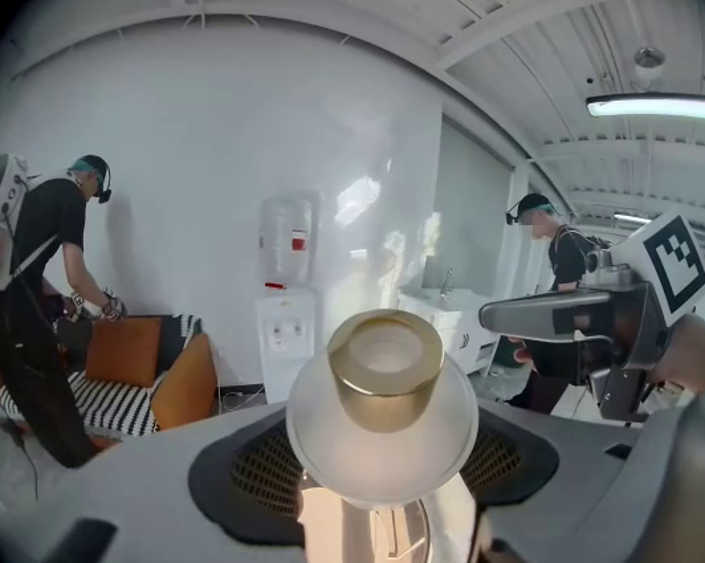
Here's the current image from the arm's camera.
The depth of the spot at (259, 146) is 1.04 m.
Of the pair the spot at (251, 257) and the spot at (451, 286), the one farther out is the spot at (451, 286).
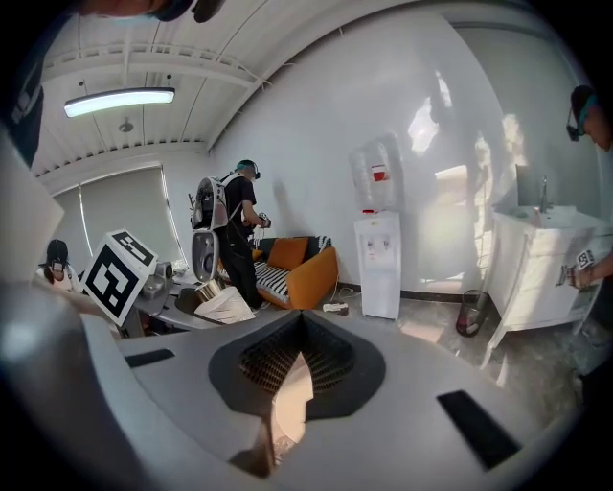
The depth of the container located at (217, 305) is 0.15 m.
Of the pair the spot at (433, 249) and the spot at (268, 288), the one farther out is the spot at (268, 288).
